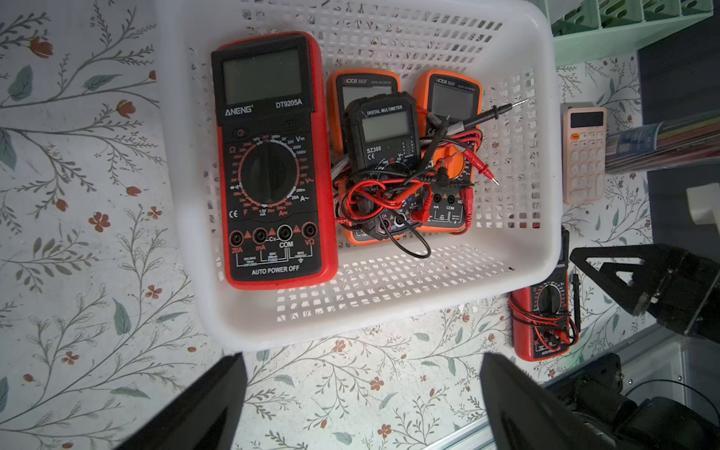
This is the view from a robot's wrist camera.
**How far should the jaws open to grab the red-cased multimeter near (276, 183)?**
about 8.4 cm

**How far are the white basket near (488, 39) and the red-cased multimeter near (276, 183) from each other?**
about 26.8 cm

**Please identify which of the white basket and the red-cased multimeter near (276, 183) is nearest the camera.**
the red-cased multimeter

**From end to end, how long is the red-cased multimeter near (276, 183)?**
about 18.2 cm

